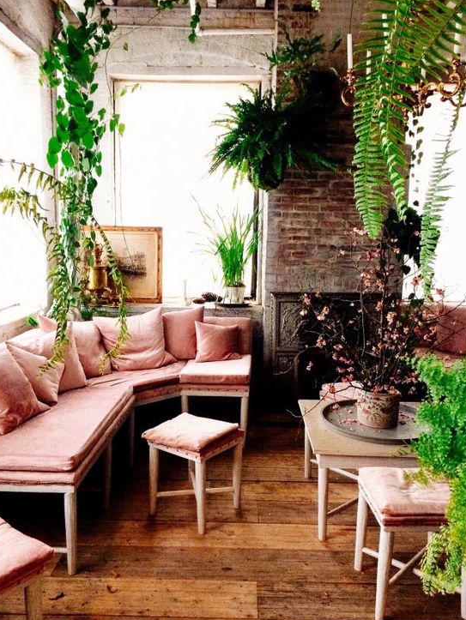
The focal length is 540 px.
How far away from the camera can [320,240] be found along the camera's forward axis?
15.1 feet

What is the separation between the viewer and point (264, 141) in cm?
405

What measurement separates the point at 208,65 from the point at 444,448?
431 cm

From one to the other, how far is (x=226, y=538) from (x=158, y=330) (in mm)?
1952

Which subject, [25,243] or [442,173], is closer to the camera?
[442,173]

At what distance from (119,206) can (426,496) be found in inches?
152

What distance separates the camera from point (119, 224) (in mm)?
5106

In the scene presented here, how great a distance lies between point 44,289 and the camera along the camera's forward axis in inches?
179

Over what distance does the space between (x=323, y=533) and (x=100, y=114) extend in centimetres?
332

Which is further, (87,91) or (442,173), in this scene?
(87,91)

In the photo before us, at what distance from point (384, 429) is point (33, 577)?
1776mm

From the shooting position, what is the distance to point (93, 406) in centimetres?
329

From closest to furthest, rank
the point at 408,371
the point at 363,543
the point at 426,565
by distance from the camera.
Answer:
the point at 426,565 → the point at 363,543 → the point at 408,371

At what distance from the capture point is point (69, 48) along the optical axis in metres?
3.80

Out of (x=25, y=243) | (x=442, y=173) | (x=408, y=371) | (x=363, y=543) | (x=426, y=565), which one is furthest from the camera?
(x=25, y=243)

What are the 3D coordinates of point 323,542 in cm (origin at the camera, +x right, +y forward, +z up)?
(47, 281, -121)

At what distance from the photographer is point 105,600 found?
2344 millimetres

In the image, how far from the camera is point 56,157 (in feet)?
10.7

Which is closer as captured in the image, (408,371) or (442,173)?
(442,173)

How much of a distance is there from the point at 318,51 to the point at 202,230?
183 cm

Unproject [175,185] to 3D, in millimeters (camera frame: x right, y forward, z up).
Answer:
(-547, 5110, 1185)

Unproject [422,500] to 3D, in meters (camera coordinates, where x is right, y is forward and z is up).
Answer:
(0.76, 2.17, -0.76)

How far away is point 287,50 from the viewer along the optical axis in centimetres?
424
